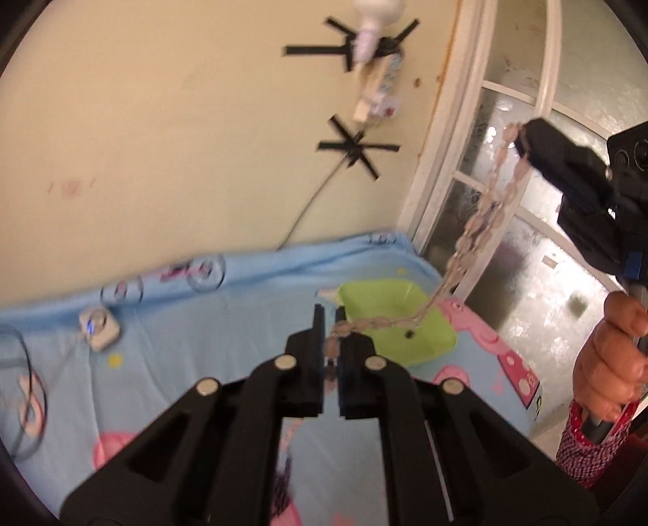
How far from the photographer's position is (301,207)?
45.6cm

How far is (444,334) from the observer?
36.1 cm

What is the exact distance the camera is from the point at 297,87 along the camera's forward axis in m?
0.311

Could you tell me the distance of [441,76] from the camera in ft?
1.475

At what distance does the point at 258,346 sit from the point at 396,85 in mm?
536

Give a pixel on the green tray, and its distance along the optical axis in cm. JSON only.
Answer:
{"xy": [401, 348], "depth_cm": 36.7}

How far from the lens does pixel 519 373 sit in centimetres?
35.2

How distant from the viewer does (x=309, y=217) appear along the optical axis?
48.2 centimetres

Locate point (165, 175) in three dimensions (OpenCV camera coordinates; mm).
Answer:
(-217, -111, 272)

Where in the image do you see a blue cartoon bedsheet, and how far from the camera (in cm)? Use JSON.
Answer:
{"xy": [210, 323], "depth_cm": 33.1}

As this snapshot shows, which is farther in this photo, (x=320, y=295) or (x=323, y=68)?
(x=320, y=295)

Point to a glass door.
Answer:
(506, 162)

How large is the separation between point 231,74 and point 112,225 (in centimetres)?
26.2

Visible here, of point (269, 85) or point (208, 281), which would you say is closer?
point (269, 85)

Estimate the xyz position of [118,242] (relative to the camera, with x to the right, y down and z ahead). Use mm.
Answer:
(-303, -22, 269)

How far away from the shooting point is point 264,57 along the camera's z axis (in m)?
0.253

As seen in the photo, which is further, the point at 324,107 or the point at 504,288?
the point at 504,288

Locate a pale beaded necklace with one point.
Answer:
(482,214)

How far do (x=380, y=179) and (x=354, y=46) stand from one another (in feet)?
1.039

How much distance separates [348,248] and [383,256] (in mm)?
92

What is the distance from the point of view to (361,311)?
41.7 centimetres
